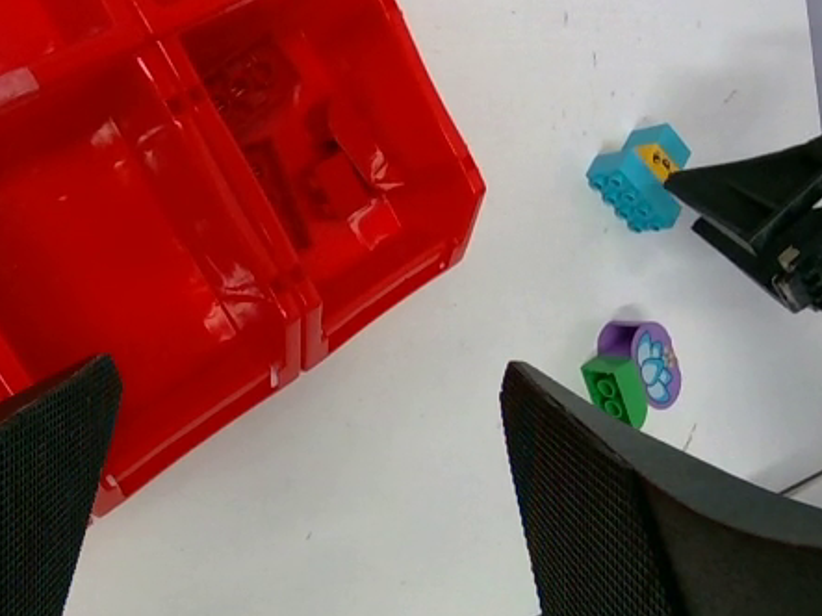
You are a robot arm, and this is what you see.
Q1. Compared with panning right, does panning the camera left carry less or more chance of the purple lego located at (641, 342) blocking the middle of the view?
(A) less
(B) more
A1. (A)

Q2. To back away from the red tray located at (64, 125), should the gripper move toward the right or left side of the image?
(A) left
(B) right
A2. (B)

